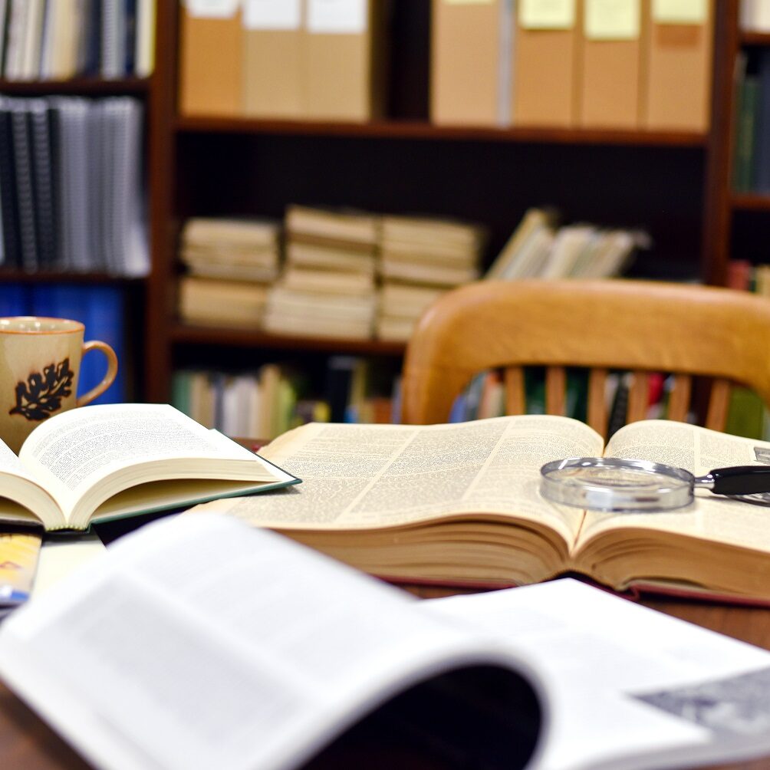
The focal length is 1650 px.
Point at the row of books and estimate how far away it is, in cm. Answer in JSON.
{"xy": [324, 270], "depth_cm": 271.0}
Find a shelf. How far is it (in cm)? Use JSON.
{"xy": [437, 133], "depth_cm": 258.6}
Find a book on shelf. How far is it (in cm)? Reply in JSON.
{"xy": [231, 248], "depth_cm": 272.6}
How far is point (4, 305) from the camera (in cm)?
280.3
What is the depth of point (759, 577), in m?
1.446
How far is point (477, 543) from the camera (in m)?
1.468
